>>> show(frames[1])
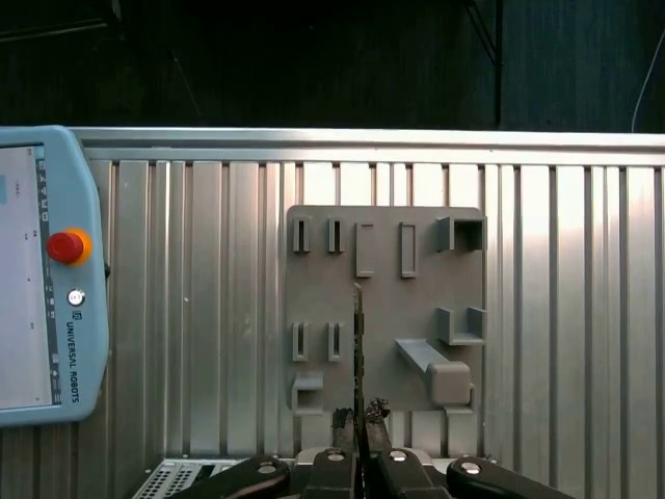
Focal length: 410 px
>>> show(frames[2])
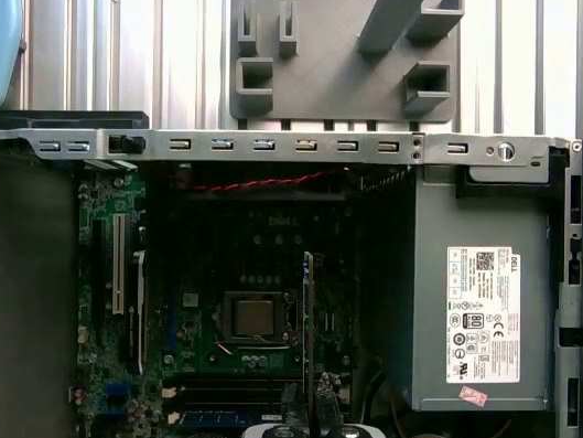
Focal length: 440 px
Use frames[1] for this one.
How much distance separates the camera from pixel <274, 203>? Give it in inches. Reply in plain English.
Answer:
Looks like 17.4 in.
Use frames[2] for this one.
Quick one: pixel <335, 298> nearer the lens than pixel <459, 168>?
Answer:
no
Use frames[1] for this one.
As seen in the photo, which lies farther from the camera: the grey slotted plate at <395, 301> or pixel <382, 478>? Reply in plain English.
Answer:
The grey slotted plate at <395, 301> is farther.
